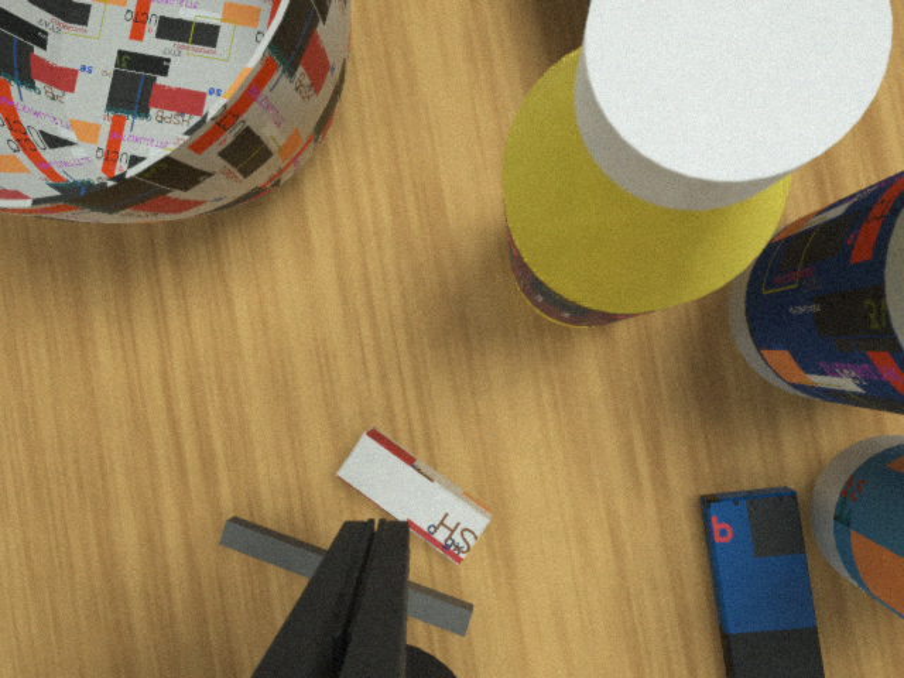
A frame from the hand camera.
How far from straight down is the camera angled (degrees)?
About 7 deg.
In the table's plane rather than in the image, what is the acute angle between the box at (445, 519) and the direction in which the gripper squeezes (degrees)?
About 35 deg.
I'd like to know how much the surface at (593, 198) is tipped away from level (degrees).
About 68 deg.
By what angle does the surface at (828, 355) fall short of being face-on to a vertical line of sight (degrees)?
About 90 deg.
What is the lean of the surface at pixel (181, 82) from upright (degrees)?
About 90 deg.
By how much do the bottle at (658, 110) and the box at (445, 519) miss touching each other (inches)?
About 3 inches.
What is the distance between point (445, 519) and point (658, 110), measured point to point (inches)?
About 6 inches.
